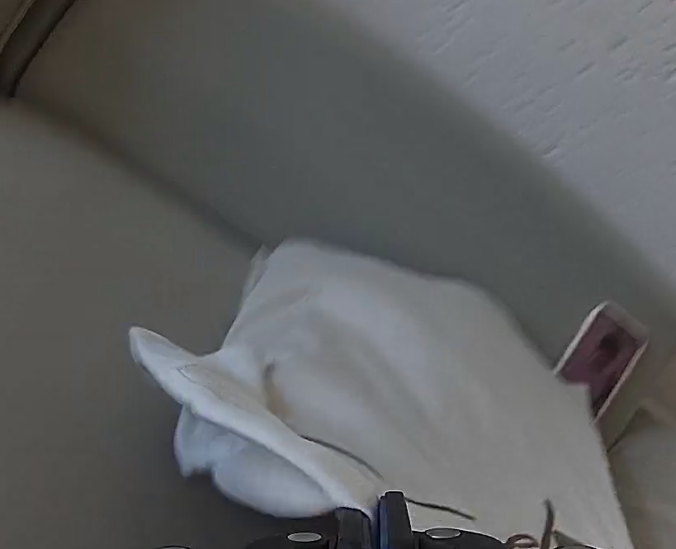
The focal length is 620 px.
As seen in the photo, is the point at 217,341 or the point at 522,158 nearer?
the point at 217,341

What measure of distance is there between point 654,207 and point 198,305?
0.575 m

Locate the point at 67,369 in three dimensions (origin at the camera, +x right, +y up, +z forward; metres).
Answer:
(-0.204, -0.065, 0.426)

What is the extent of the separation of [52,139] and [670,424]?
0.943 m

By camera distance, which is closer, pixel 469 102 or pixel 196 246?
pixel 196 246

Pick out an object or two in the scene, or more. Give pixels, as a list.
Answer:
- white fabric garment [376,376]

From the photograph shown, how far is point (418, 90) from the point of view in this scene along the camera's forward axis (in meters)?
0.680

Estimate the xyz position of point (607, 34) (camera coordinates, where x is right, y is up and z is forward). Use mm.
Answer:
(318, 304, 660)

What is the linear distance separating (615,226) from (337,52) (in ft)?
1.365

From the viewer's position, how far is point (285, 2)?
66.7 centimetres

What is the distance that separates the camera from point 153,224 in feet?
2.033

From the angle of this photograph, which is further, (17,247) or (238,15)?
(238,15)

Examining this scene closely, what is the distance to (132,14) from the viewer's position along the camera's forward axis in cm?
66.6

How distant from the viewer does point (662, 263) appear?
74.7 cm

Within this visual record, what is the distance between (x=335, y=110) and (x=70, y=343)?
38.1cm

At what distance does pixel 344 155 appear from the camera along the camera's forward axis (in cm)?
67.0

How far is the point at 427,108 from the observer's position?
66.8cm

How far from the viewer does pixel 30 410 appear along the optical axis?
1.240 ft
